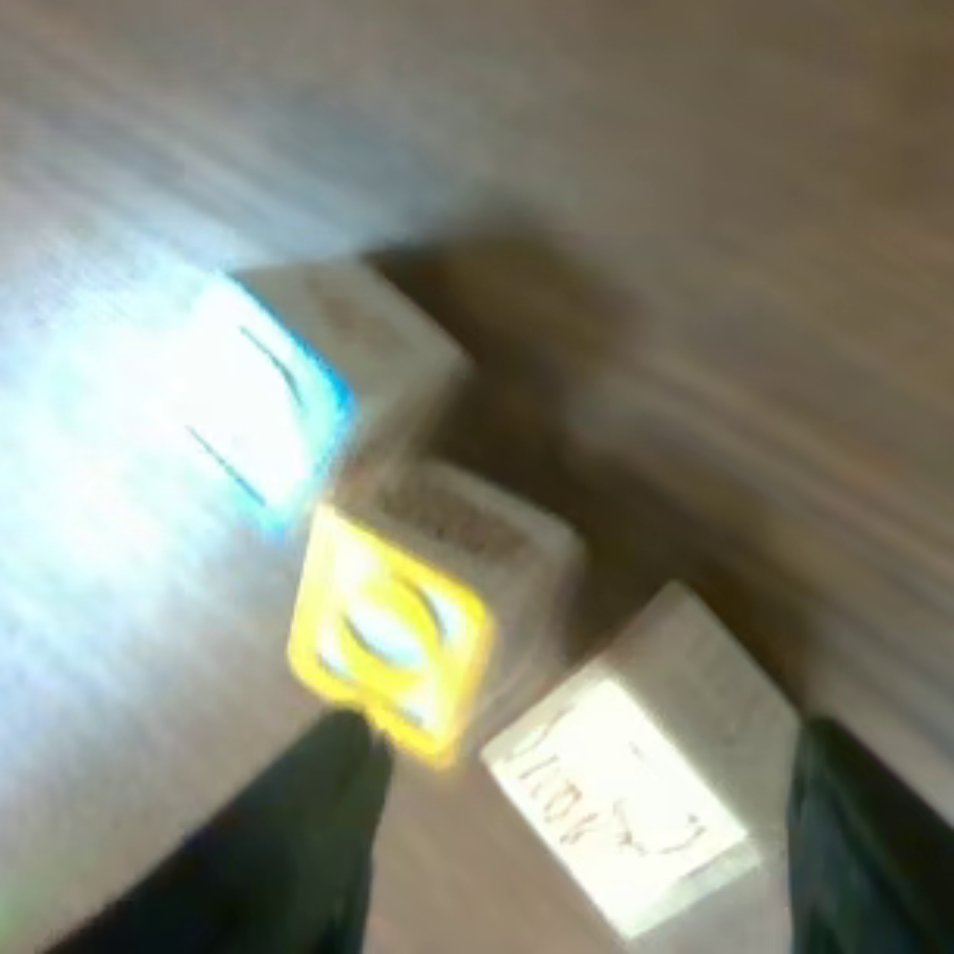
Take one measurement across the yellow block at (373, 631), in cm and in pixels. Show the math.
Real size ≈ 3.1 cm
Edge pixels: (300, 589), (476, 692)
Size in the image = √((476 − 300)² + (692 − 589)²) = 204 px
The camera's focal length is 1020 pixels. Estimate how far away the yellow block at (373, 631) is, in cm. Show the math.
Depth = focal length × real size ÷ size in the image = 1020 × 3.1 ÷ 204 = 15.5 cm
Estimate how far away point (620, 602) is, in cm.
16.4
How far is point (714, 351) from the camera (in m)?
0.149
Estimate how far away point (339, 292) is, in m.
0.162
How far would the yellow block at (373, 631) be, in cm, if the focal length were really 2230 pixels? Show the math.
Depth = focal length × real size ÷ size in the image = 2230 × 3.1 ÷ 204 = 33.9 cm
